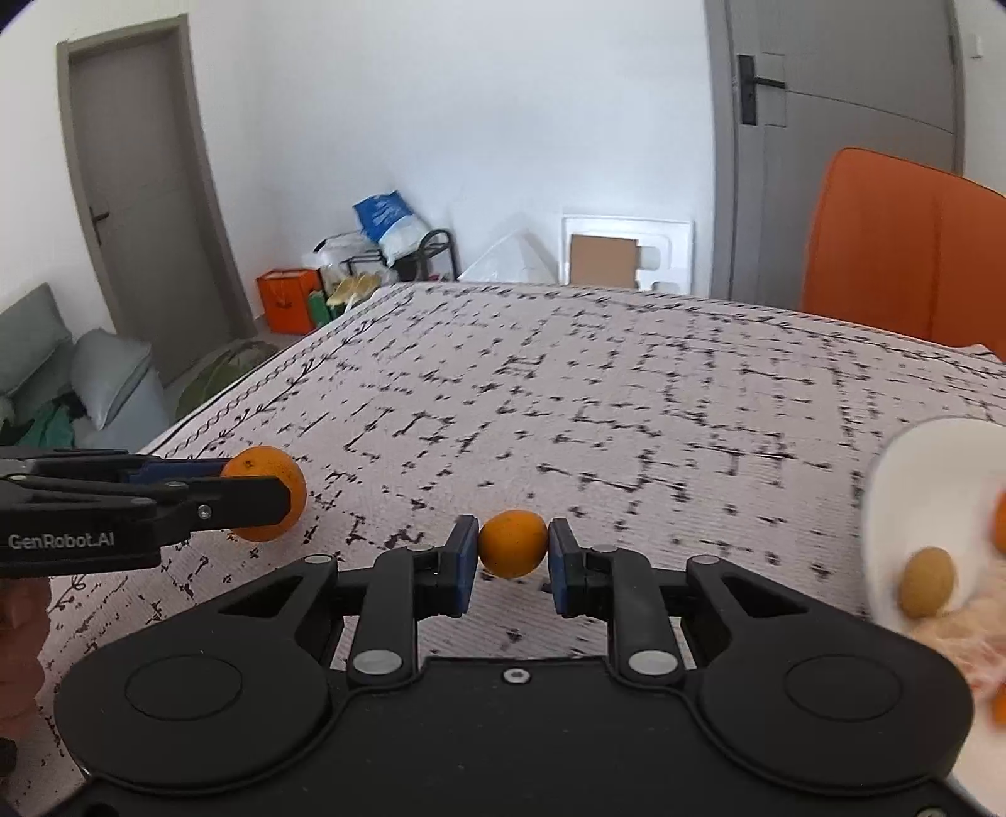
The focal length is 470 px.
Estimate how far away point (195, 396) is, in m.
1.927
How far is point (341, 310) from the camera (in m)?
2.014
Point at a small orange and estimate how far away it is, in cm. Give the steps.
Pixel: (515, 537)
Edge pixels: (513, 510), (513, 578)
Size in the image = 578 - 510 = 68 px
Actual size ≈ 1.9 cm
Distance from the camera = focal length * actual size / size in the image = 470 * 1.9 / 68 = 13.1 cm
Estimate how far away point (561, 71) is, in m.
1.272
